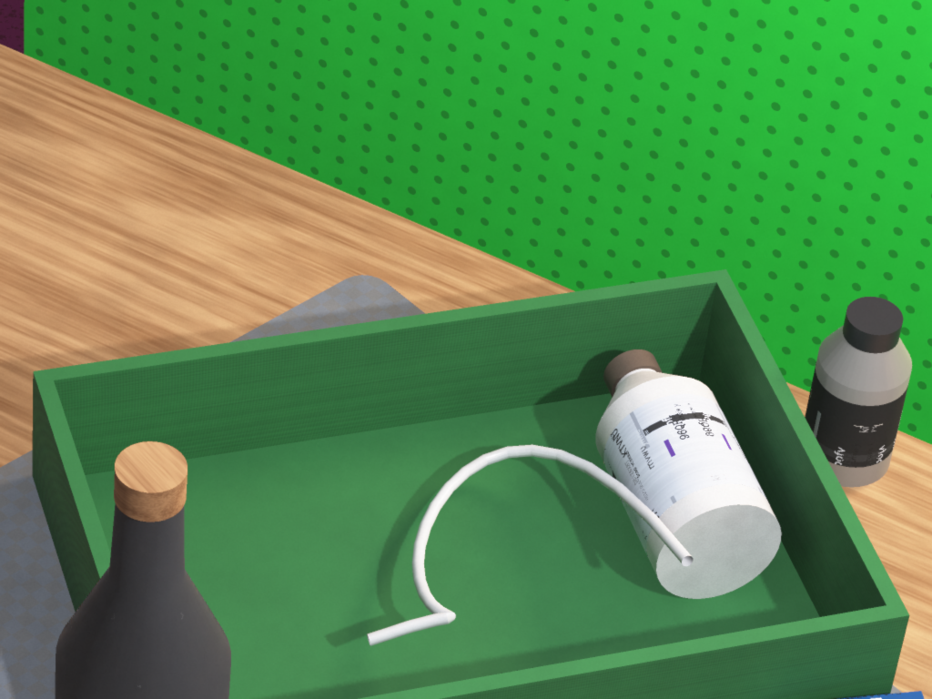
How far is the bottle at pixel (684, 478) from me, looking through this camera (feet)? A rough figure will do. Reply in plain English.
Somewhere near 6 ft.
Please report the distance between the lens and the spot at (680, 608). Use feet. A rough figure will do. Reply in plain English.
Estimated at 6 ft.
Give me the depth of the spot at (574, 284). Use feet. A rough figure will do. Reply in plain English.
8 ft from the camera.
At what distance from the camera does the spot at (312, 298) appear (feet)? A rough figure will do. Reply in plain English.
Approximately 7 ft.
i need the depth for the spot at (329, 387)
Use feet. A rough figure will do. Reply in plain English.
Around 6 ft.
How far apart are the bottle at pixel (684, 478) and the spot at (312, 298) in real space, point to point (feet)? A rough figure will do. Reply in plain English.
1 ft or so.
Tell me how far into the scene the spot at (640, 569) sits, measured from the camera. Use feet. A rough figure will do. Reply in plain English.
It's about 6 ft away.
